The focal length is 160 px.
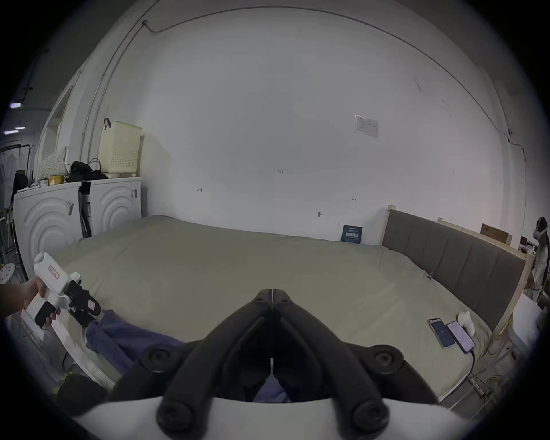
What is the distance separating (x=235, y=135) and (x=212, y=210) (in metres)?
0.623

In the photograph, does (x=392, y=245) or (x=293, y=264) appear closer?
(x=293, y=264)

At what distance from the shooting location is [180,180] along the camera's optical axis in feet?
3.978

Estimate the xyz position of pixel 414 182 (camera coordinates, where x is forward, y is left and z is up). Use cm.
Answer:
(110.2, -127.2, 35.0)

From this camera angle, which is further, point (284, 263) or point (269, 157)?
point (269, 157)

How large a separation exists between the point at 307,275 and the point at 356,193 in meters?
0.853

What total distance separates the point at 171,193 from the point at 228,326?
1501mm

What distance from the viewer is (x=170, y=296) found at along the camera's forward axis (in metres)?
0.388

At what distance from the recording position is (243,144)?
113.7 centimetres

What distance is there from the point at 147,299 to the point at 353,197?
4.450 feet

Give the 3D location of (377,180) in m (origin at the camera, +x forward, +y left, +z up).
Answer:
(1.132, -0.836, 0.324)

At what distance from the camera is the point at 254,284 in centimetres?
54.3

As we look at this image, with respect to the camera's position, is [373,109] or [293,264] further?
[373,109]

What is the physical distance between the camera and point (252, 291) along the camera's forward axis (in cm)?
49.9

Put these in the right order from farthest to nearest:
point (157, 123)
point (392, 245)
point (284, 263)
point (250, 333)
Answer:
point (157, 123)
point (392, 245)
point (284, 263)
point (250, 333)

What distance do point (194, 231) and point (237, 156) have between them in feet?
2.077

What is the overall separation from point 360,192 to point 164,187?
5.471ft

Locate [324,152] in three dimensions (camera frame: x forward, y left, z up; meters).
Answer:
(1.120, -0.374, 0.512)

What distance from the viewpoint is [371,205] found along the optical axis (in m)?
1.176

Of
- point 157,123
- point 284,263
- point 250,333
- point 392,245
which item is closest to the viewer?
point 250,333

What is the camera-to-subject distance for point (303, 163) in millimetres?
1147

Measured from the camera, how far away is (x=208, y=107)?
1.079 meters

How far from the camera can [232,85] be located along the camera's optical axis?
3.381ft
